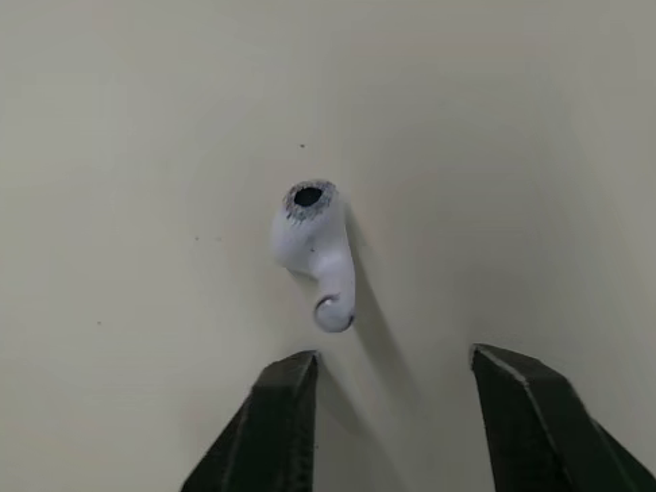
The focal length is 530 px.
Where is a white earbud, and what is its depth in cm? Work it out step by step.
Position in the image: (311, 235)
Endpoints: (302, 183), (323, 329)
Span in the image = sqrt((323 - 302)**2 + (329 - 183)**2) = 148 px
Actual span ~ 2.6 cm
Distance from the camera = focal length * actual span / span in the image = 530 * 2.6 / 148 = 9.3 cm
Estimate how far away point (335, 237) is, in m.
0.091
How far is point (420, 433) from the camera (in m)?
0.103
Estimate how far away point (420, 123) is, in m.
0.099
